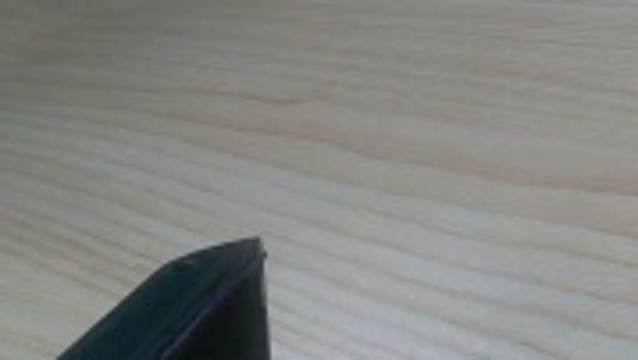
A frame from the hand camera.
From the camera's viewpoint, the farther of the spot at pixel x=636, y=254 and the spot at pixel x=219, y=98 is the spot at pixel x=219, y=98.
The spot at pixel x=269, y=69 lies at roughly 0.270 m from the camera.
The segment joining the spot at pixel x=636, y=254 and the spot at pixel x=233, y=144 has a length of 0.125 m.
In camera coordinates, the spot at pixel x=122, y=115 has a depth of 0.271 m.
